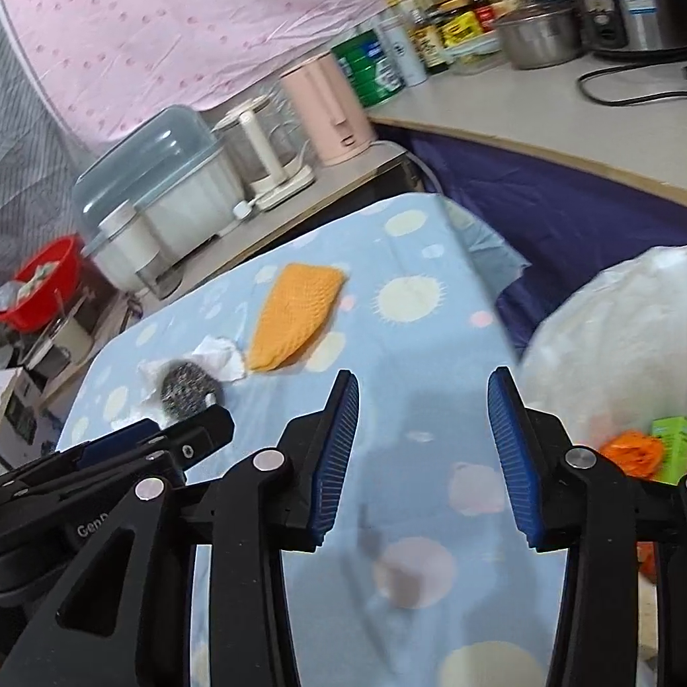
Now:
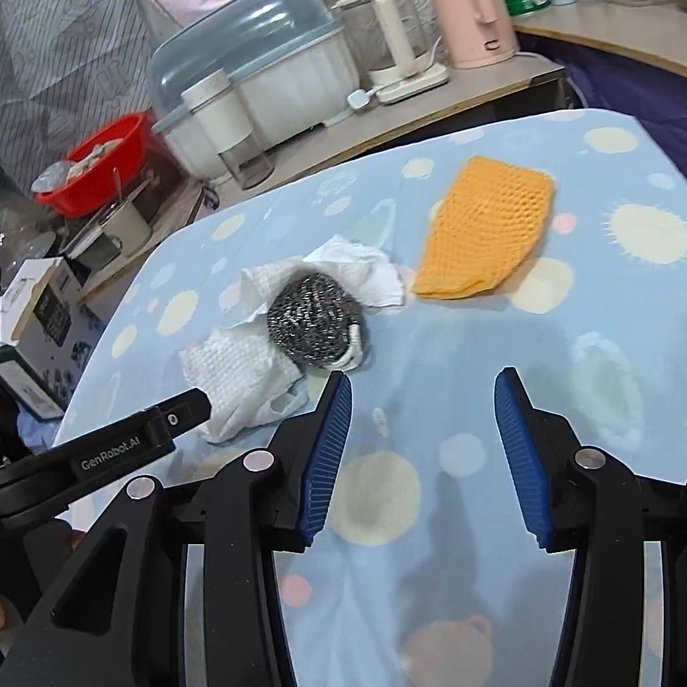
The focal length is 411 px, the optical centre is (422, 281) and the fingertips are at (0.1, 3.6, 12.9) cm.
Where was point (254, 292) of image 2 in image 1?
[148, 380]
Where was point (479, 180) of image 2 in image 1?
[290, 282]
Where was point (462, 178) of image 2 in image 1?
[279, 283]
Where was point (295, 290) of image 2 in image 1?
[172, 376]
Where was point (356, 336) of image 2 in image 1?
[212, 401]
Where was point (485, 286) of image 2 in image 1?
[282, 359]
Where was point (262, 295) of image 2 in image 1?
[152, 380]
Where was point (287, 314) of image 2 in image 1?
[168, 392]
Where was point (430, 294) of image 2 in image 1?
[257, 369]
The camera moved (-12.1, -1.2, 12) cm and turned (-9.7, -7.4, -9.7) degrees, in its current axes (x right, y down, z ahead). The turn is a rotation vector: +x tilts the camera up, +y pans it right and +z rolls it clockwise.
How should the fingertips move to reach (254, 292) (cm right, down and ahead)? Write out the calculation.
Match in image 1: (148, 380)
Lens distortion: too large to triangulate
Estimated depth ~ 22.9 cm
Right of the camera ~ -10.0 cm
Down from the camera ~ 0.7 cm
Offset = (right, down, depth) - fingertips = (-10.0, 0.7, 22.9) - (0.1, 3.6, 12.9) = (-10.1, -2.9, 10.0) cm
Between the fingers? no
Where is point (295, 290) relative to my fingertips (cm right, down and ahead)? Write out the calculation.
Match in image 1: (172, 376)
Lens distortion: too large to triangulate
Estimated depth ~ 24.8 cm
Right of the camera ~ -8.0 cm
Down from the camera ~ 0.6 cm
Offset = (right, down, depth) - fingertips = (-8.0, 0.6, 24.8) - (0.1, 3.6, 12.9) = (-8.1, -3.0, 11.9) cm
Between the fingers? no
